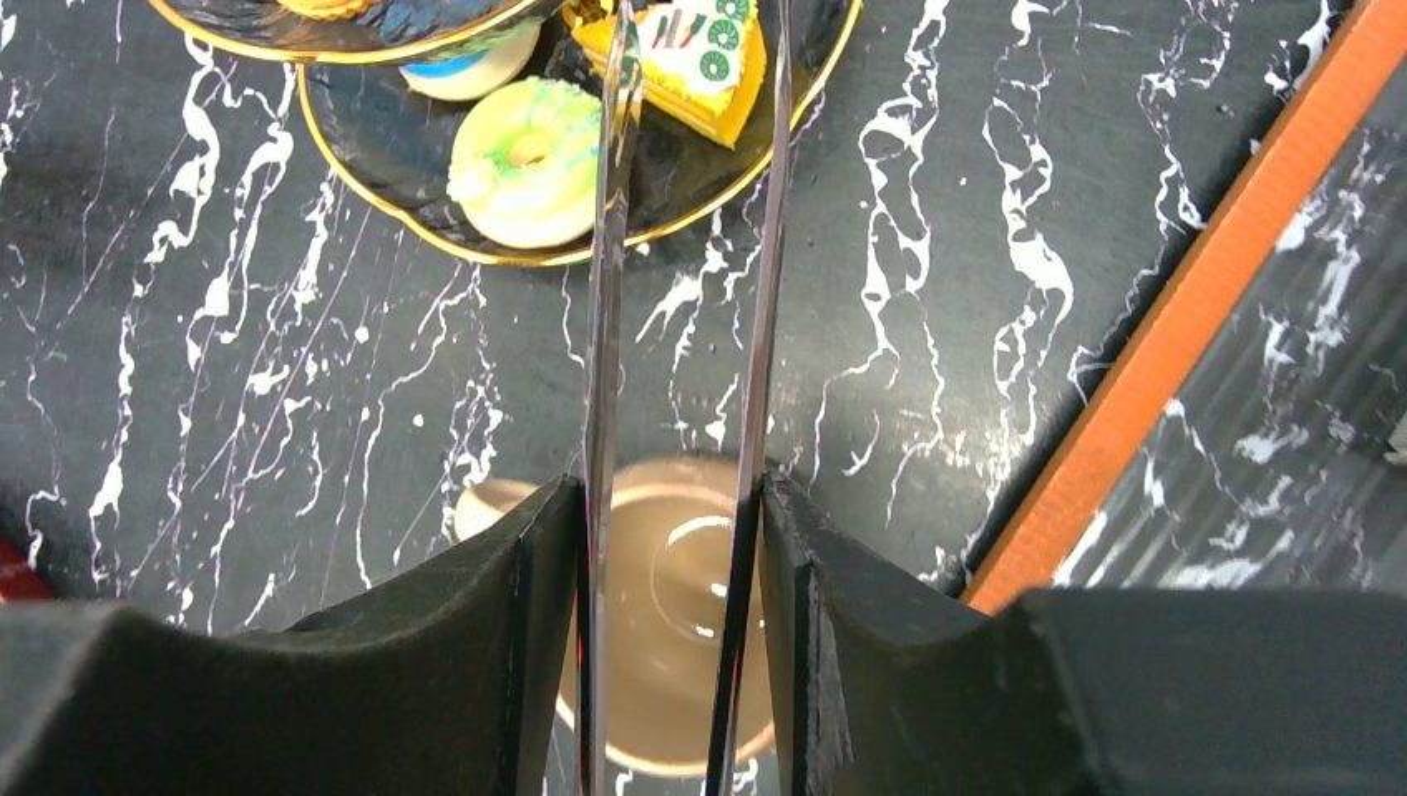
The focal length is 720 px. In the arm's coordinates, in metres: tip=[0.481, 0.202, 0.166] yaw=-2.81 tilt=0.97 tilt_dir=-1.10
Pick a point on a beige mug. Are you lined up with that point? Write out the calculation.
Beige mug: pixel (676, 490)
Going straight down, the gripper lands at: (717, 482)
Gap right in the image ≈ -0.012 m
Gap up in the image ≈ -0.002 m
Image right, in the arm's axes = (cos(yaw), sin(yaw)) = (cos(-2.81), sin(-2.81)) = (-0.946, -0.326)
Image up, in the arm's axes = (-sin(yaw), cos(yaw)) = (0.326, -0.946)
Move = gap right × image right + gap up × image up = -0.012 × (-0.946, -0.326) + (-0.002) × (0.326, -0.946) = (0.011, 0.006) m
New position = tip + move = (0.481, 0.202) + (0.011, 0.006) = (0.492, 0.208) m
Length of the move = √(0.011² + 0.006²) = 0.013 m
Lined up (within 0.02 m)? 0.013 < 0.02, so yes
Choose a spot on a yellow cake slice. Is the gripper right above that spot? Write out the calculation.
Yellow cake slice: pixel (701, 33)
Going straight down, the gripper lands at: (717, 482)
Gap right in the image ≈ -0.010 m
Gap up in the image ≈ 0.160 m
Image right, in the arm's axes = (cos(yaw), sin(yaw)) = (cos(-2.81), sin(-2.81)) = (-0.946, -0.326)
Image up, in the arm's axes = (-sin(yaw), cos(yaw)) = (0.326, -0.946)
Move = gap right × image right + gap up × image up = -0.010 × (-0.946, -0.326) + 0.160 × (0.326, -0.946) = (0.062, -0.148) m
New position = tip + move = (0.481, 0.202) + (0.062, -0.148) = (0.543, 0.054) m
Length of the move = √(0.062² + (-0.148)²) = 0.160 m
Lined up (within 0.02 m)? 0.160 ≥ 0.02, so no
